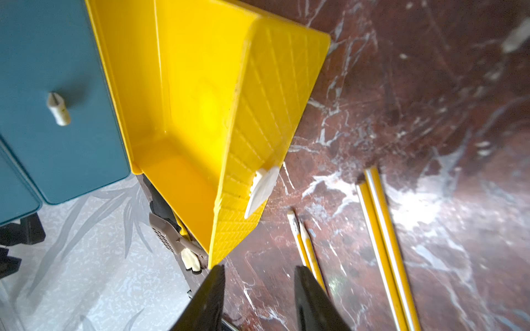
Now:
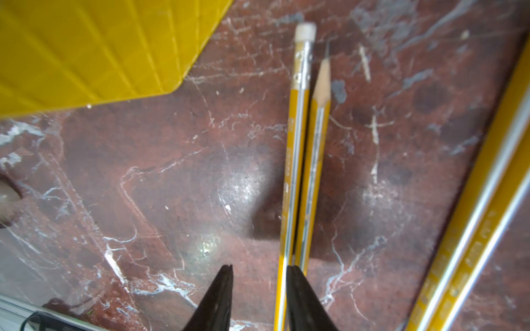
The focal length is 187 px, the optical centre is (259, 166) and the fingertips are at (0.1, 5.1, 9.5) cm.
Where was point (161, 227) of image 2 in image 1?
[264, 281]
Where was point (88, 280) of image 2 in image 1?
[238, 304]
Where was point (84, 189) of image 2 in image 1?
[232, 257]
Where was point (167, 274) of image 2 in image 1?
[272, 308]
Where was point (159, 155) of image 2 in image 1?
[257, 247]
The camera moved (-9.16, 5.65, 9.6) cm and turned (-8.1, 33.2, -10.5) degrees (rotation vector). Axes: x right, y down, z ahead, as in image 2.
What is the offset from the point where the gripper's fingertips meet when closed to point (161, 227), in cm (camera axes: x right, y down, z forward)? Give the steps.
Match in image 1: (264, 281)
Lens distortion: small, but non-square pixels can throw off triangulation
Estimated depth ≈ 13.1 cm
Right of the camera ≈ -6.9 cm
Down from the camera ≈ 4.0 cm
Offset = (right, down, depth) - fingertips = (-6.9, 4.0, 13.1) - (0.1, 5.1, 9.5) = (-7.0, -1.1, 3.6) cm
Would closing now pinch that exact spot? no
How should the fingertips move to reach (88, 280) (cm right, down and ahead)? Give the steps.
Match in image 1: (238, 304)
Lens distortion: small
With the camera's turn undone = (238, 304) rotated by (8.1, -33.2, 10.5) degrees = (83, 284)
Shift in x = 83 - 88 = -5 px, too small to triangulate
Estimated depth ≈ 19.5 cm
Right of the camera ≈ -17.9 cm
Down from the camera ≈ 11.2 cm
Offset = (right, down, depth) - fingertips = (-17.9, 11.2, 19.5) - (0.1, 5.1, 9.5) = (-18.0, 6.1, 10.0) cm
Would closing now pinch that exact spot? no
